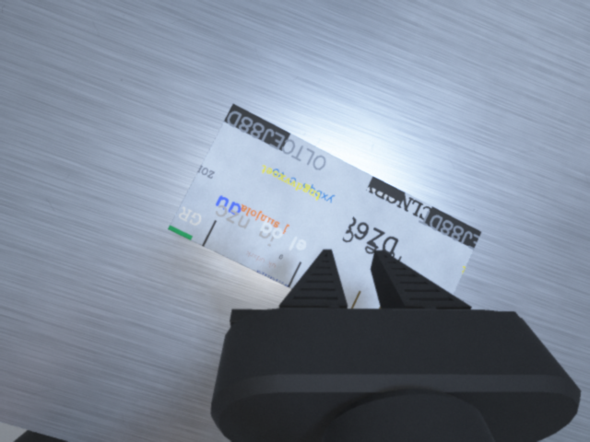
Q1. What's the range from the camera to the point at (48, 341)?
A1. 284 mm or so.

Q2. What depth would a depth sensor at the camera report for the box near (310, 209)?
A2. Estimated at 222 mm.

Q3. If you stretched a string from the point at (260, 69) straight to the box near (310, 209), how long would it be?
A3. The distance is about 175 mm.

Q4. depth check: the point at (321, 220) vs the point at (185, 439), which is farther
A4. The farther one is the point at (185, 439).

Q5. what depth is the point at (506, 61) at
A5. Estimated at 327 mm.

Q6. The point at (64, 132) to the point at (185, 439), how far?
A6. 319 mm

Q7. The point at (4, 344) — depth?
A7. 281 mm from the camera.

